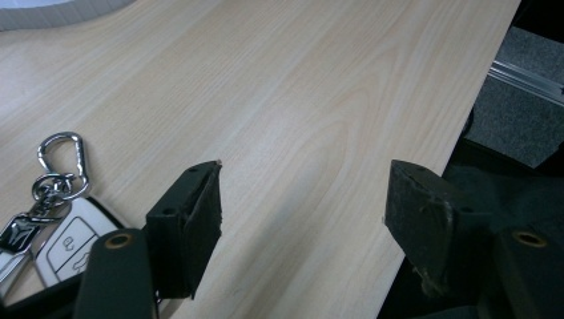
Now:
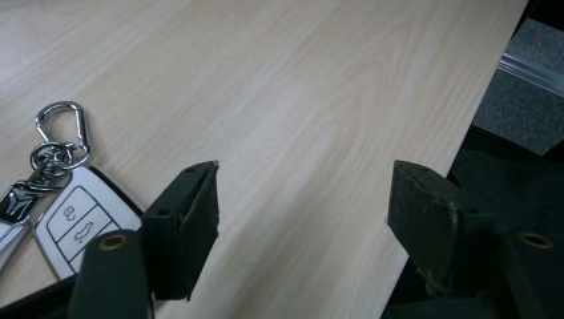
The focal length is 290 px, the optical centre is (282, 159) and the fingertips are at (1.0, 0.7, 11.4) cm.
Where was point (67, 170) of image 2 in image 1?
[66, 201]
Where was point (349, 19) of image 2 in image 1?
[337, 46]
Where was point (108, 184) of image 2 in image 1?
[105, 213]
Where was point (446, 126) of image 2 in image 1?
[430, 151]
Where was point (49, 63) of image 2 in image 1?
[51, 94]
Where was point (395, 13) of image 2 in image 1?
[382, 40]
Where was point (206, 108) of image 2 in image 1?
[200, 136]
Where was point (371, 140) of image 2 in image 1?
[358, 165]
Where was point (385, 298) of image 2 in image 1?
out of view
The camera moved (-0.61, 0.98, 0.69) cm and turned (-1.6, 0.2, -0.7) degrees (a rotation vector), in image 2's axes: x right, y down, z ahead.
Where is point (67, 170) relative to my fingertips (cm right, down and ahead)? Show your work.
In image 1: (66, 201)
Lens distortion: small
Corrected for the turn = (66, 201) rotated by (1.6, -0.2, 0.7) degrees = (65, 190)
Parallax in y = 190 − 170 = 20 px
Pixels from centre = 190 − 159 = 31 px
Depth = (focal length × move down − pixels from centre × move ahead) / parallax = (290 × 0.98 − 31 × 0.69) / 20 = (284.2 − 21.39) / 20 = 262.81 / 20 = 13.1 cm
Right of the camera = (x − centre x) × depth / focal length = (67 − 282) × 13.1 / 290 = -9.7 cm
Down from the camera = (y − centre y) × depth / focal length = (170 − 159) × 13.1 / 290 = 0.5 cm
From the fingertips = (right, down, depth) − fingertips = (-9.7, 0.5, 13.1) − (1.0, 0.7, 11.4) = (-10.7, -0.2, 1.7) cm
Between the fingers? no
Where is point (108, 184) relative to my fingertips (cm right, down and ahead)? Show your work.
In image 1: (105, 213)
Lens distortion: small
Corrected for the turn = (105, 213) rotated by (1.6, -0.2, 0.7) degrees = (104, 203)
Parallax in y = 203 − 184 = 19 px
Pixels from centre = 203 − 159 = 44 px
Depth = (focal length × move down − pixels from centre × move ahead) / parallax = (290 × 0.98 − 44 × 0.69) / 19 = (284.2 − 30.36) / 19 = 253.84 / 19 = 13.4 cm
Right of the camera = (x − centre x) × depth / focal length = (108 − 282) × 13.4 / 290 = -8.0 cm
Down from the camera = (y − centre y) × depth / focal length = (184 − 159) × 13.4 / 290 = 1.2 cm
From the fingertips = (right, down, depth) − fingertips = (-8.0, 1.2, 13.4) − (1.0, 0.7, 11.4) = (-9.0, 0.5, 2.0) cm
Between the fingers? no
